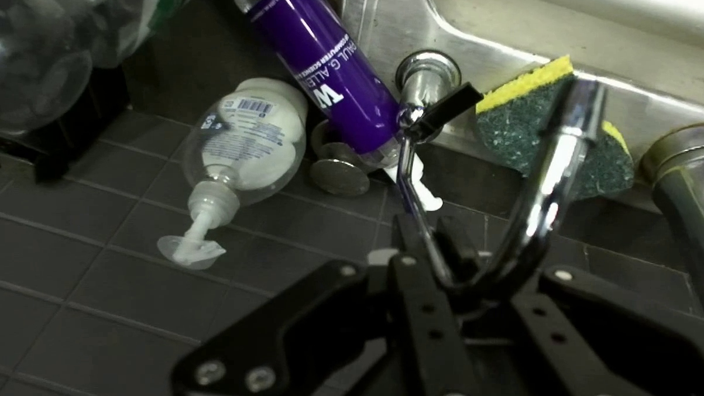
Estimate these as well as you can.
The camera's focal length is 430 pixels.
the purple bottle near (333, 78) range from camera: 27.8 cm
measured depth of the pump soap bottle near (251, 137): 30.7 cm
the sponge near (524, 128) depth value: 29.7 cm
